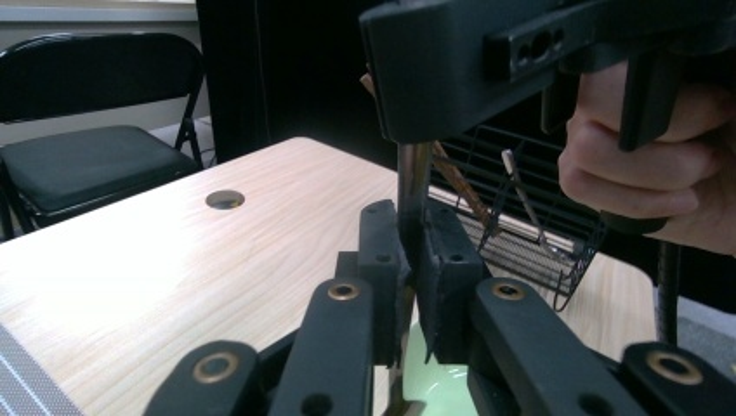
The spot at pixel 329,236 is 0.000 m above the work surface.
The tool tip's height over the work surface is 0.218 m.
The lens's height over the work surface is 0.283 m.
